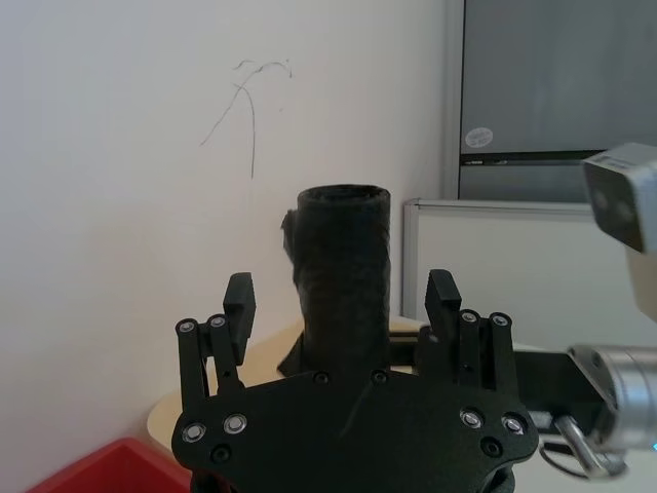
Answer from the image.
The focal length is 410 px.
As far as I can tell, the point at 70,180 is 0.324 metres from the camera.
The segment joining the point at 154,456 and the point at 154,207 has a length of 0.237 metres.
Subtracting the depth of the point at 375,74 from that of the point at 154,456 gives -0.274 metres.
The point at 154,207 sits 0.389 metres from the camera.
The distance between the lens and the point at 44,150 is 0.304 metres.
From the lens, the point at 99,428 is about 0.381 metres away.
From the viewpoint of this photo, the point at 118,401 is 0.398 metres away.
